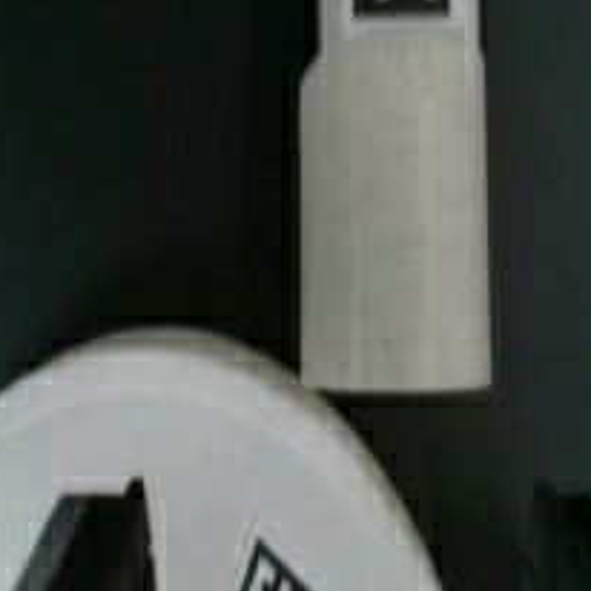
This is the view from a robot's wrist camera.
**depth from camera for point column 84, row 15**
4.9 in.

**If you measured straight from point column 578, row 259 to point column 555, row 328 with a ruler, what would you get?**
0.5 in.

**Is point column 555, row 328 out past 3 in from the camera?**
Yes.

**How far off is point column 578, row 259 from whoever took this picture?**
5.1 in.

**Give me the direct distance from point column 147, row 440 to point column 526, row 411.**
4.4 in.

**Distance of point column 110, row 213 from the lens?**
5.1 in.

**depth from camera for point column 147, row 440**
5.1 in.

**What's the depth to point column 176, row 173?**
5.1 in.

